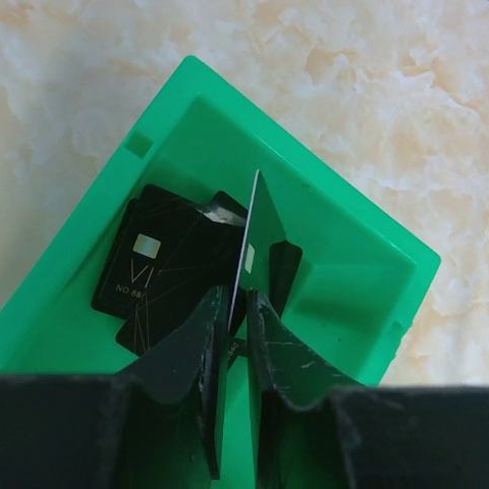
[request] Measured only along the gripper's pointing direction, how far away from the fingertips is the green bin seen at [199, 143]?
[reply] Roughly 2.5 inches
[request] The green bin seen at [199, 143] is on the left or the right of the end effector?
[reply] Left
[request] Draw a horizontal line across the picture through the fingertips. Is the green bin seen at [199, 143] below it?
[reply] No
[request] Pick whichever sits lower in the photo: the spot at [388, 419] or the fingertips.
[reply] The spot at [388, 419]
